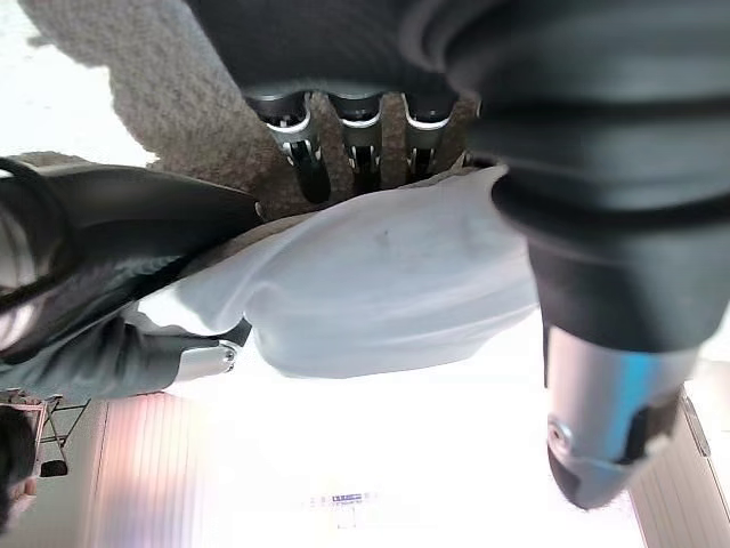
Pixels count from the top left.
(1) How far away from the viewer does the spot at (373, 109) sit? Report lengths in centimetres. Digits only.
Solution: 12
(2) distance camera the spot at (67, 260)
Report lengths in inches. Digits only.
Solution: 5
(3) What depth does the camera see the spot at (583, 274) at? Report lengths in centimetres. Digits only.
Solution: 6
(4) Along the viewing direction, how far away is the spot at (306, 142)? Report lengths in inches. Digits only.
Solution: 5
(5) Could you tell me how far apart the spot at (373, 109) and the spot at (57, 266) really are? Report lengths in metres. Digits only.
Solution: 0.12
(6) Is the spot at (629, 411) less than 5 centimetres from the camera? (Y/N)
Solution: N
